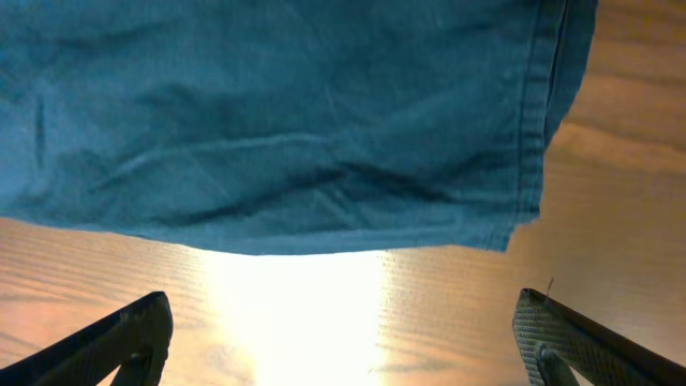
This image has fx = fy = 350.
Guess how far pixel [97, 280] is from the lens. ~10.3 in.
How far back from the lens is pixel [322, 183]? ~8.3 in.
In terms of depth, which comes first from the camera: pixel [462, 80] or pixel [403, 262]? Pixel [462, 80].
what depth is pixel [40, 236] at ~9.7 in.
